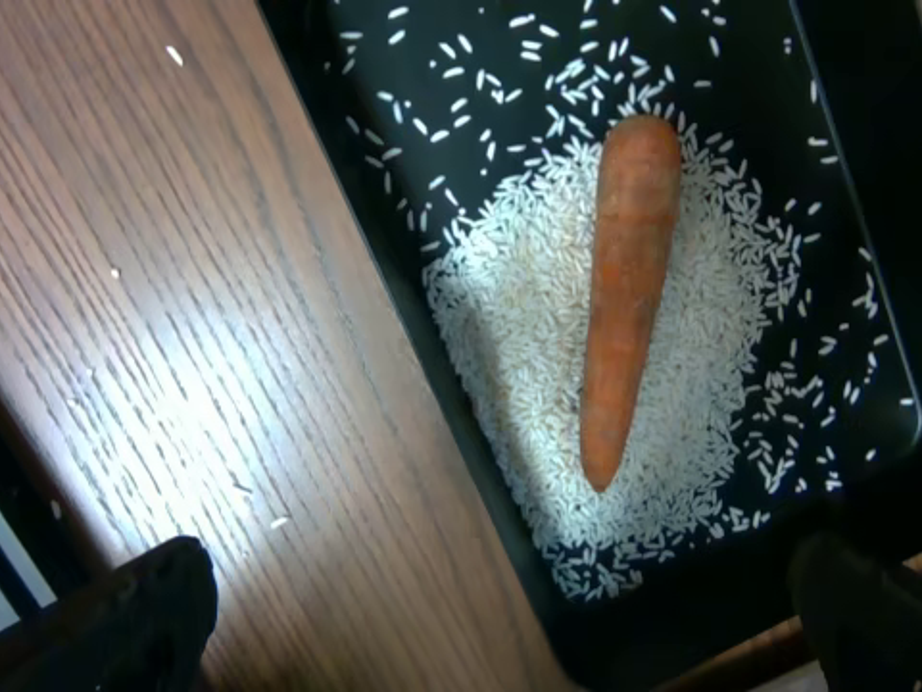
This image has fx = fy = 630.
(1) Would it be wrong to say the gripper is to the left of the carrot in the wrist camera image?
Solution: no
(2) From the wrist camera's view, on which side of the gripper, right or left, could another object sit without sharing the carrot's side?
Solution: left
